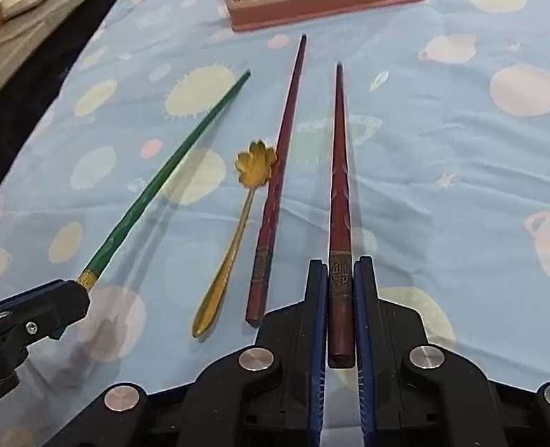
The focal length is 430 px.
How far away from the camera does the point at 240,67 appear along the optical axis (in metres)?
0.34

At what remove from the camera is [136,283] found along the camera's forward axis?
0.24 metres

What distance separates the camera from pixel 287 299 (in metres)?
0.20

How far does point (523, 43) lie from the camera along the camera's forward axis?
243 millimetres

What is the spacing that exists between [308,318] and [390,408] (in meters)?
0.03

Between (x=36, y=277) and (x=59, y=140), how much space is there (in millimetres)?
159

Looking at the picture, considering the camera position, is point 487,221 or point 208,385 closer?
point 208,385

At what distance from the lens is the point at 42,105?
0.68m

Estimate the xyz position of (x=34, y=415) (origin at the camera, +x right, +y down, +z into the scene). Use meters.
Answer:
(-0.146, 0.117, 0.212)

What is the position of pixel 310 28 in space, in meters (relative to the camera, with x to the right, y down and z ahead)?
(0.027, -0.162, 0.337)

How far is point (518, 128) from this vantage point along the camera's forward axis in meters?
0.21

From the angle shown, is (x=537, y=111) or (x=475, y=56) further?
(x=475, y=56)

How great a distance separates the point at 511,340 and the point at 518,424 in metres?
0.11

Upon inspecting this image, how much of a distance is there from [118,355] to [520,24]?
33.9 cm

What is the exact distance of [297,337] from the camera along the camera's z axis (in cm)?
8.8

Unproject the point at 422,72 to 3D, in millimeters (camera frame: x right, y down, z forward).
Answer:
(95, -97, 259)

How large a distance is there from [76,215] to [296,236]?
177 mm

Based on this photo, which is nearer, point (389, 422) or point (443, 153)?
point (389, 422)

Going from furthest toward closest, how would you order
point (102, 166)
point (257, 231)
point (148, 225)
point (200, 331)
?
point (102, 166)
point (148, 225)
point (257, 231)
point (200, 331)

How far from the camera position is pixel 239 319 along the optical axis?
0.21 m

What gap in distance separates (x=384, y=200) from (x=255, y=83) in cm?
15.5

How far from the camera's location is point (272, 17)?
1.179ft

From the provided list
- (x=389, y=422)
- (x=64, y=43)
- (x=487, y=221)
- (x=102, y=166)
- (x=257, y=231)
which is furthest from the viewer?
(x=64, y=43)
